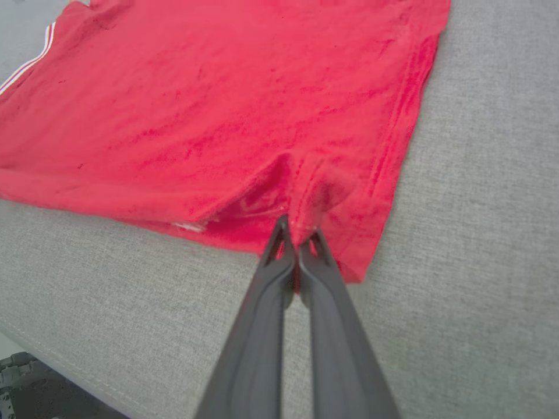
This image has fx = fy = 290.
**Question:** Tell me by how much point (x=67, y=122) is farther from the camera than point (x=354, y=263). Answer in mm.
**Answer:** 110

**Question:** What's the depth of point (x=441, y=364) in this frame? Answer in mm.
**Answer:** 133

**Question:** Work out how far point (x=11, y=319) is from the camera's viewpoint. Answer in mm.
**Answer:** 214

**Question:** Point (x=373, y=201) and point (x=32, y=372): which is further from the camera?
**Answer:** point (x=32, y=372)

**Question:** How far would I have to move to get from point (x=32, y=372) to point (x=11, y=319) in a straight line? Answer in mm.
**Answer:** 313

**Question:** depth of point (x=556, y=333)
Answer in mm.
**Answer:** 124

